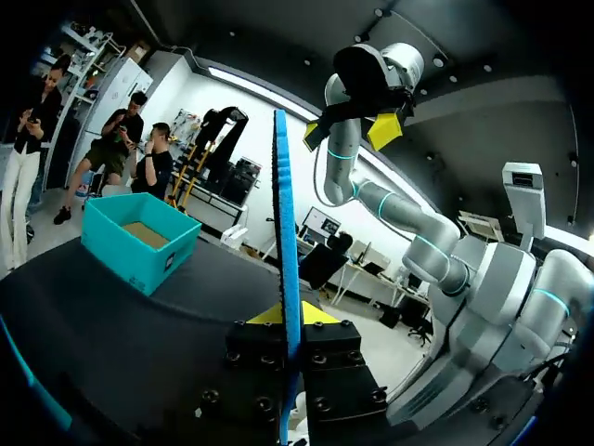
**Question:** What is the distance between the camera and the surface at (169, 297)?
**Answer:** The surface at (169, 297) lies at roughly 0.43 m from the camera.

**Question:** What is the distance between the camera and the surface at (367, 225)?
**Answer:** The range from the camera to the surface at (367, 225) is 3.55 m.

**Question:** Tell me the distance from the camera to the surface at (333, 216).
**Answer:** The image puts the surface at (333, 216) at a depth of 3.41 m.

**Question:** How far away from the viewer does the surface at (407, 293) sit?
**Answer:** The image puts the surface at (407, 293) at a depth of 3.47 m.

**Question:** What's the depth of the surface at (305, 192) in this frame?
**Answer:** From the viewpoint of this photo, the surface at (305, 192) is 3.26 m away.

